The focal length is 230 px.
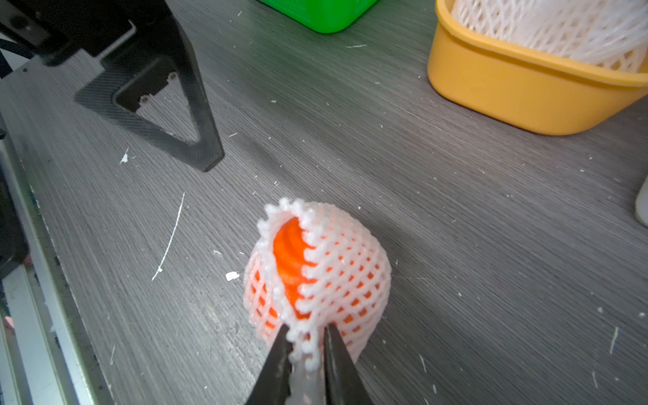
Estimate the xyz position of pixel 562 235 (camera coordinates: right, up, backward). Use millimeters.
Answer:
(178, -21, -161)

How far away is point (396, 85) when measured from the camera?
234 mm

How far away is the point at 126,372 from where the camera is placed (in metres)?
0.175

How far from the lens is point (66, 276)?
21.5cm

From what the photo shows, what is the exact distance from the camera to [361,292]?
0.103 meters

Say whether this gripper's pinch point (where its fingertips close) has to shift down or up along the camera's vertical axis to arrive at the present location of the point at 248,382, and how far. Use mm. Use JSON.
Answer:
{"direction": "down", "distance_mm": 66}

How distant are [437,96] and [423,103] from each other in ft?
0.050

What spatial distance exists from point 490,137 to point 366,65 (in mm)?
142

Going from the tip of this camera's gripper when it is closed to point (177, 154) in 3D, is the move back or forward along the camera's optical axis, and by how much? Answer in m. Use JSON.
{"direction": "forward", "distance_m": 0.026}

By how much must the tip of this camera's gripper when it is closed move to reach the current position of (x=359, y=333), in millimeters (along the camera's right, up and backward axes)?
(21, -4, -7)

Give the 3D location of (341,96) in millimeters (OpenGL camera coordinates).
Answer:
(31, 107, -241)

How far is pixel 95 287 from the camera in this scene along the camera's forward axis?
0.206 metres

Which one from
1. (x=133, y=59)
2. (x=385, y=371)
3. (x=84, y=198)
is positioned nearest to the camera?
(x=133, y=59)

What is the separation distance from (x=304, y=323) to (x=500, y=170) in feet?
0.650

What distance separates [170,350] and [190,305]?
0.104 ft

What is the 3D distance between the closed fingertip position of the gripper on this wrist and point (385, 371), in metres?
0.088

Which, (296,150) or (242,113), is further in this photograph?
(242,113)

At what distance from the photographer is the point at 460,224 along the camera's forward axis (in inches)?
6.87

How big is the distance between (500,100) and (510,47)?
0.043 m

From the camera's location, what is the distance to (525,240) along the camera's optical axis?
0.163m

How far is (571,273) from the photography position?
0.152 metres

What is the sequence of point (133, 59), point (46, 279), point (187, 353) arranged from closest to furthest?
point (133, 59), point (187, 353), point (46, 279)

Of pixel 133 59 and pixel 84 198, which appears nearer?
pixel 133 59

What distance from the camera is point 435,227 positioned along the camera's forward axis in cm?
17.7

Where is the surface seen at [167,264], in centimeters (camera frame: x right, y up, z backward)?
(-12.8, -5.0, -20.2)

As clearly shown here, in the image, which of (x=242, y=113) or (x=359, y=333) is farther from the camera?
(x=242, y=113)

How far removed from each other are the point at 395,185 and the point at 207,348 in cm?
19.2
